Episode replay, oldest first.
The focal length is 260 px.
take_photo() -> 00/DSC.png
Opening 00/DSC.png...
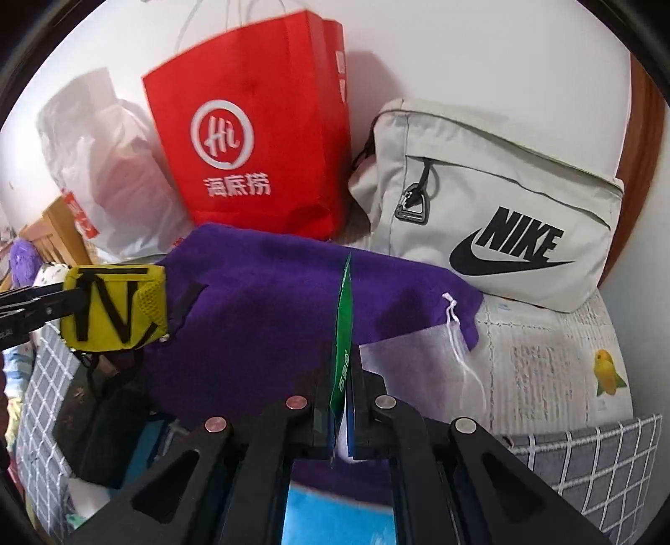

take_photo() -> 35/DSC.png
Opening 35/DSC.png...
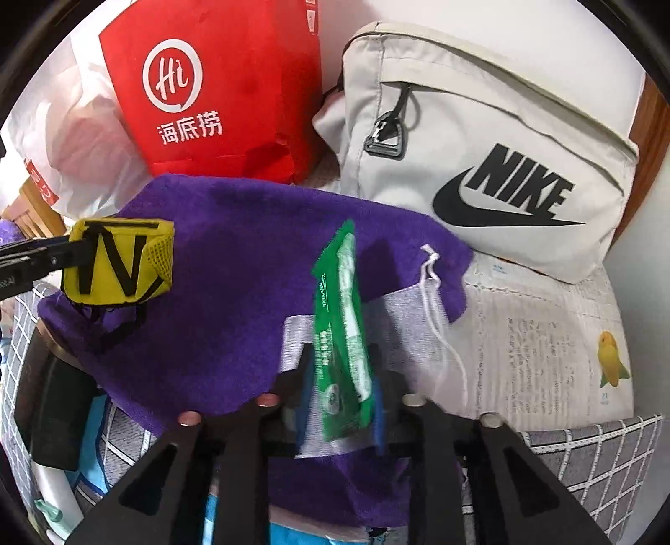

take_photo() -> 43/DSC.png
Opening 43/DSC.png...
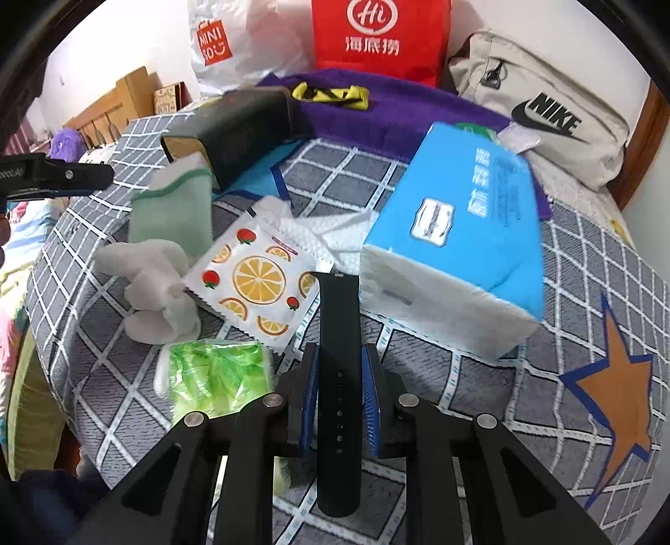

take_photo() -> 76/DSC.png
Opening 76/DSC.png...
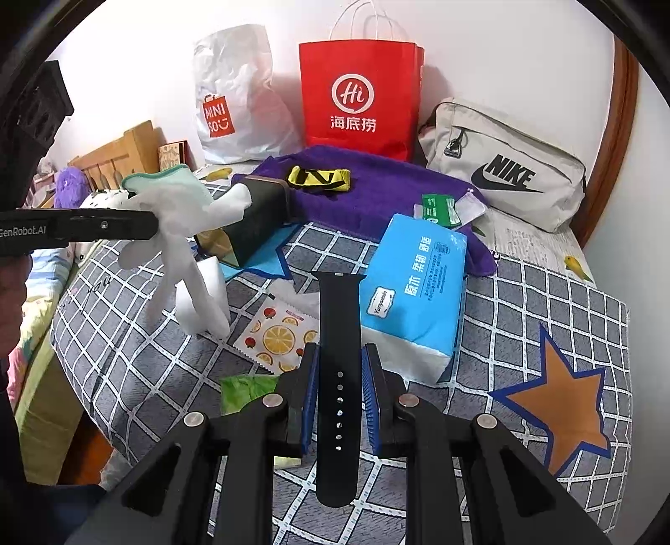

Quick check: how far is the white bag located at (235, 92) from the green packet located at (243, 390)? 512 mm
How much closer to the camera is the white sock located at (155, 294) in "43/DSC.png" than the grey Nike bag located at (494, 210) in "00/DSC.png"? 78 mm
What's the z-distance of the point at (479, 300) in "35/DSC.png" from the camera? 185 mm
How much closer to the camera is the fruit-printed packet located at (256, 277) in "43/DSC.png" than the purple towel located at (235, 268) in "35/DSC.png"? 63 mm
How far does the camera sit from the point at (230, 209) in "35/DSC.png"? 230 mm
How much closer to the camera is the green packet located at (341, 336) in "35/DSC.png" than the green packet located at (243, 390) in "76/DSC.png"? 60 mm
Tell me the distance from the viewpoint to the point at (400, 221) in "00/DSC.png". 241 mm
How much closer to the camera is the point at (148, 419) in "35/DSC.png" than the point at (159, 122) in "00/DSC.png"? 87 mm
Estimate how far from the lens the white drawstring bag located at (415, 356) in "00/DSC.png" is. 181 mm
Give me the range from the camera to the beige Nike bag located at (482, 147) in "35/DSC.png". 145 mm
